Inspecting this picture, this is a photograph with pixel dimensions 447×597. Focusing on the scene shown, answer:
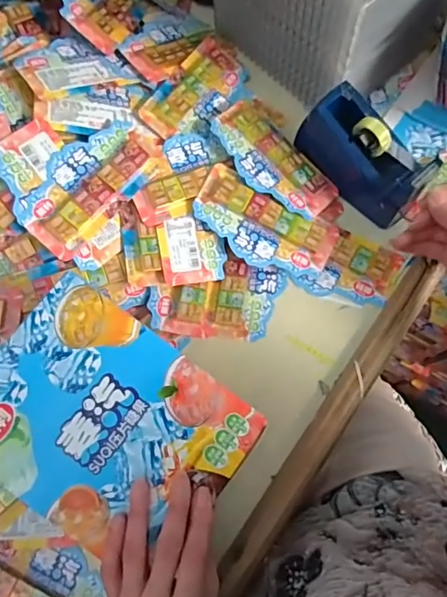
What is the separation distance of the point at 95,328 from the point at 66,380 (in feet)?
0.146

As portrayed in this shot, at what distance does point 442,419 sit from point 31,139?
964 millimetres

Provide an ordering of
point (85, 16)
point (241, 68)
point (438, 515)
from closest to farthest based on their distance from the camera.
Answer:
point (438, 515)
point (85, 16)
point (241, 68)

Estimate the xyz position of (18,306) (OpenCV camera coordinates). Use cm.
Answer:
(-19.2, 0.8, 43.6)

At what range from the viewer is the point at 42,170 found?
44.0 centimetres

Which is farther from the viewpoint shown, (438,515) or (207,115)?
(207,115)

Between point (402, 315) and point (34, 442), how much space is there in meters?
0.349

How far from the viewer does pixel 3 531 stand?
1.370ft

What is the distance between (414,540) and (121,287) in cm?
33.9

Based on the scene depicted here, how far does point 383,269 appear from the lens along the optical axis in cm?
49.0

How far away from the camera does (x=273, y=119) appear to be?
1.768 ft

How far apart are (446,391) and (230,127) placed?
0.731 meters

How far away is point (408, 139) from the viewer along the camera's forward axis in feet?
1.760

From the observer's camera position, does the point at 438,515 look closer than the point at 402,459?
Yes

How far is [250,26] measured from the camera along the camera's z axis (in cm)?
52.3

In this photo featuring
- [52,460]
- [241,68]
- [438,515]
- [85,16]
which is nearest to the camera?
[52,460]

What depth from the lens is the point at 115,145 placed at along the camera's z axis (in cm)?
46.0

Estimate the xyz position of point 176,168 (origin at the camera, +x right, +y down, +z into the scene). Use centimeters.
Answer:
(-4.9, -13.4, 48.2)

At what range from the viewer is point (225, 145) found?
1.601 ft

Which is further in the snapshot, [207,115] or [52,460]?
[207,115]

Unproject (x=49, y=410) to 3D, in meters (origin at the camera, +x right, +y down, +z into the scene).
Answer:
(-0.130, 0.083, 0.348)

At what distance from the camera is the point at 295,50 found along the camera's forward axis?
0.492 metres

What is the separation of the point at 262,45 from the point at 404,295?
0.315m
